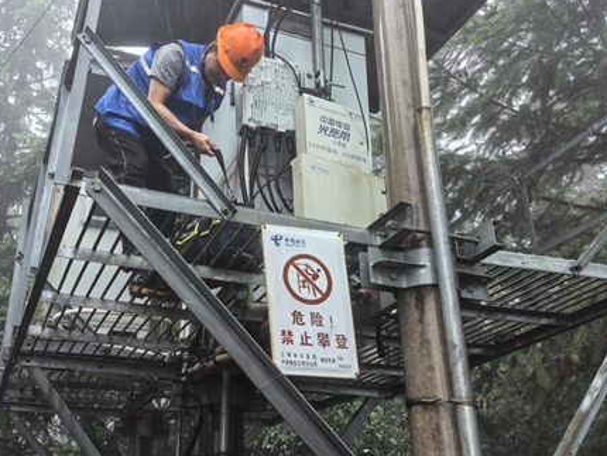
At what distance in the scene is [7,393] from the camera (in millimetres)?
6685

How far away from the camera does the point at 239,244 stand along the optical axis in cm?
395

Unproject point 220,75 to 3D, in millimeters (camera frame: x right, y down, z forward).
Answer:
(-534, -986, 4334)

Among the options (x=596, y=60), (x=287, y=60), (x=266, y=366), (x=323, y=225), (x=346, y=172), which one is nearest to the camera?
(x=266, y=366)

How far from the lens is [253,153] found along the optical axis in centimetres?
470

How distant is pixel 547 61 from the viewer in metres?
9.99

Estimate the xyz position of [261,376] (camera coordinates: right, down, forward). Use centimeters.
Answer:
(-18, 63, 287)

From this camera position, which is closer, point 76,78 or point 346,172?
point 76,78

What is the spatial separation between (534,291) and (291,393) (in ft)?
6.75

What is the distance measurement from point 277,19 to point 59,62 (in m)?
21.8

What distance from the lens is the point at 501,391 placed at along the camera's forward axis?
39.3 ft

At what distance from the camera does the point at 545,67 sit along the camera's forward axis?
9.96 metres

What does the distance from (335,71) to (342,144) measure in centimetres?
127

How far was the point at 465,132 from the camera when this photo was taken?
1020 centimetres

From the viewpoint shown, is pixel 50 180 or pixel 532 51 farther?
pixel 532 51

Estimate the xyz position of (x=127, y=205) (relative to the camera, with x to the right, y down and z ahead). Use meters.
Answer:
(-0.78, -0.10, 2.97)

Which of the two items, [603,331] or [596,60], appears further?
[596,60]

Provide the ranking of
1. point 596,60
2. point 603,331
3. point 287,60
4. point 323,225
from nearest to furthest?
point 323,225 < point 287,60 < point 603,331 < point 596,60

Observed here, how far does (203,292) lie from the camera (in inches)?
114

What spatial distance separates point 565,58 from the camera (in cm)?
983

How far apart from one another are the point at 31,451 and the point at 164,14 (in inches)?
364

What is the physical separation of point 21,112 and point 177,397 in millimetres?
16877

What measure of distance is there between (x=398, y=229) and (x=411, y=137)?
1.77ft
